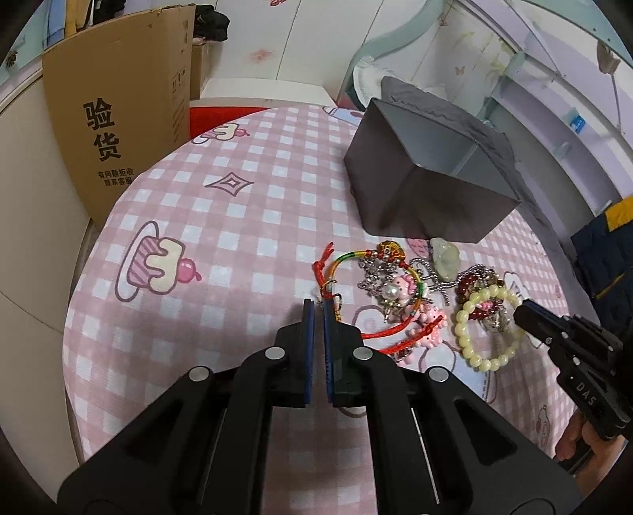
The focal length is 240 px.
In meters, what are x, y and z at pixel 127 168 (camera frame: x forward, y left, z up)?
(0.585, 0.617, 0.244)

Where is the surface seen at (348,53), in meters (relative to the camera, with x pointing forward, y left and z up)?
(1.024, -0.162, 1.029)

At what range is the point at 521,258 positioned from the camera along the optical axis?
0.775ft

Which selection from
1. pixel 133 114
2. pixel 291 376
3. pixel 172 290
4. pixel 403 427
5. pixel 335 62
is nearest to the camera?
pixel 403 427

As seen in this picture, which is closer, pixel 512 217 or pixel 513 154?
pixel 512 217

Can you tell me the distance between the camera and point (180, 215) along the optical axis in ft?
0.460

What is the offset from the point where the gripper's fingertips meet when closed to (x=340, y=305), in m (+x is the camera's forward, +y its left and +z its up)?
(0.008, -0.013, 0.000)

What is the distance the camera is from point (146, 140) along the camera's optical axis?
54.0cm

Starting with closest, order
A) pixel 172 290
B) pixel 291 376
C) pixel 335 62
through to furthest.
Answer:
pixel 291 376, pixel 172 290, pixel 335 62

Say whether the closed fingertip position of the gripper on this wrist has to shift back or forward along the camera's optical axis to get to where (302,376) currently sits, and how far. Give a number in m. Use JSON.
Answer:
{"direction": "back", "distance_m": 0.062}

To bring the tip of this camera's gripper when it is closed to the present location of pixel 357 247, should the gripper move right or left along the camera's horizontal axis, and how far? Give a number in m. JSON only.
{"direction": "right", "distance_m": 0.027}

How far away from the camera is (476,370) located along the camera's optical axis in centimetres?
13.5

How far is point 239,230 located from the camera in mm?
147

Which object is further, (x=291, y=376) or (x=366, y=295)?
(x=366, y=295)

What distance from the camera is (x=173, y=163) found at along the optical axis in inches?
6.40

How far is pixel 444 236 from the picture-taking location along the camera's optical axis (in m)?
0.193

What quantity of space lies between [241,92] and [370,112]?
1.011 m

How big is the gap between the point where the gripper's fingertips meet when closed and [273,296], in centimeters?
2.5

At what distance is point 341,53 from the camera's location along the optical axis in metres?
1.021

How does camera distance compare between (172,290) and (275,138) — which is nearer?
(172,290)

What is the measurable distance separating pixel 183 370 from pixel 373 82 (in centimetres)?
135.8

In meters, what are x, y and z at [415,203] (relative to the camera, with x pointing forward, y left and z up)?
(0.151, -0.064, 0.027)

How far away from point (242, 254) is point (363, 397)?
0.341 ft

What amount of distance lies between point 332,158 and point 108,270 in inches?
7.93

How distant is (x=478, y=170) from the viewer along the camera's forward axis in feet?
0.710

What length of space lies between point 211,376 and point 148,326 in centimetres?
6.6

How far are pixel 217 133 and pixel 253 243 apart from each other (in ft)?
0.417
